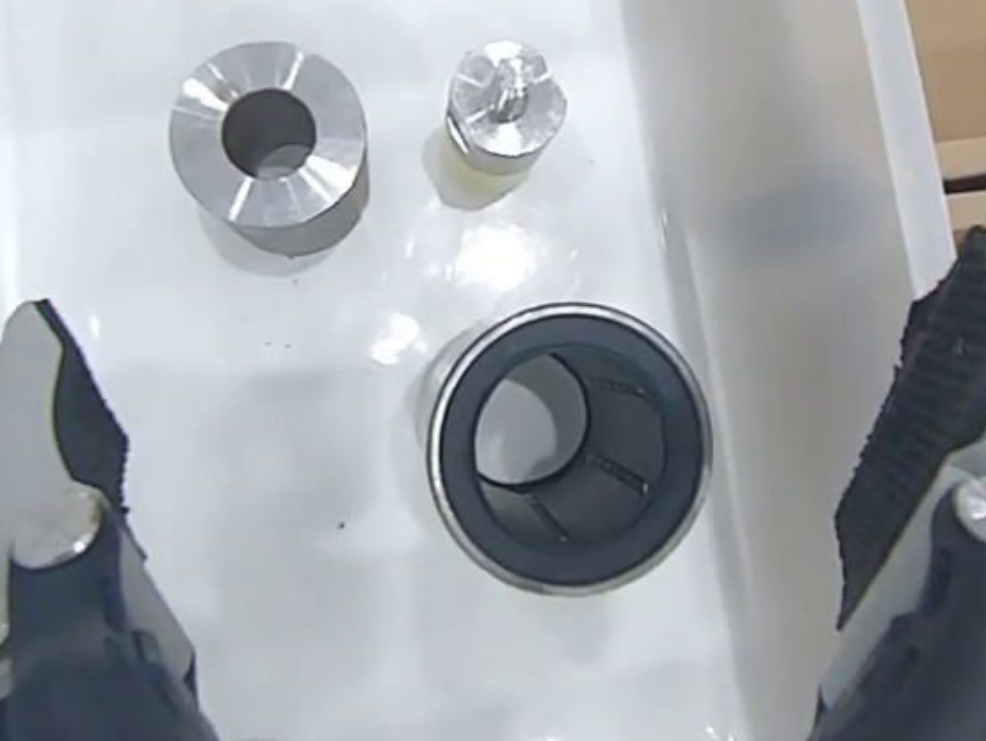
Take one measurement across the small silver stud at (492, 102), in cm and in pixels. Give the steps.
True span ≈ 2.5 cm
Endpoints: (450, 82), (555, 134)
Apparent span = √((555 - 450)² + (134 - 82)²) = 117 px
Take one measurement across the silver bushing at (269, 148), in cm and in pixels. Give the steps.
True span ≈ 3.7 cm
Endpoints: (169, 148), (365, 148)
Apparent span = 365 - 169 = 196 px
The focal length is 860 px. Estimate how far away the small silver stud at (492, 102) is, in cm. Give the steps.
Depth = focal length · true span / apparent span = 860 · 2.5 / 117 = 18.4 cm
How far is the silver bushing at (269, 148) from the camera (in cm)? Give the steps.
Depth = focal length · true span / apparent span = 860 · 3.7 / 196 = 16.2 cm
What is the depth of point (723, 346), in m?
0.222
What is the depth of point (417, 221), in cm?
22.2
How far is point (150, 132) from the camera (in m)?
0.214
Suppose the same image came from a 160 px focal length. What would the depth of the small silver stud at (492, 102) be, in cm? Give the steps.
Depth = focal length · true span / apparent span = 160 · 2.5 / 117 = 3.4 cm
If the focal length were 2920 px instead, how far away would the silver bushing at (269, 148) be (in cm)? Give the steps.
Depth = focal length · true span / apparent span = 2920 · 3.7 / 196 = 55.1 cm
